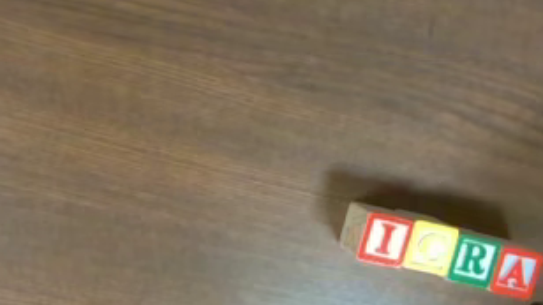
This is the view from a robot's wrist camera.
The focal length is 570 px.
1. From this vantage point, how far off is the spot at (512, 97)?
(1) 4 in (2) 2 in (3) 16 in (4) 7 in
3
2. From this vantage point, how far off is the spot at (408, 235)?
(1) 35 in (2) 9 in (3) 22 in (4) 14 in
4
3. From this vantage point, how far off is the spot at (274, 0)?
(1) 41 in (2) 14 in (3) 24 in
2
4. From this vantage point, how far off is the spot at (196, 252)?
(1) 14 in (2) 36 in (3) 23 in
1
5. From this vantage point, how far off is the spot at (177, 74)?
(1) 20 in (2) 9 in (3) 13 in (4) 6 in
3
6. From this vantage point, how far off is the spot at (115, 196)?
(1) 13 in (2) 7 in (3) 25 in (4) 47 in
1
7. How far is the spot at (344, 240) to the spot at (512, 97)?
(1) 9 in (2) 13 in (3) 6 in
3
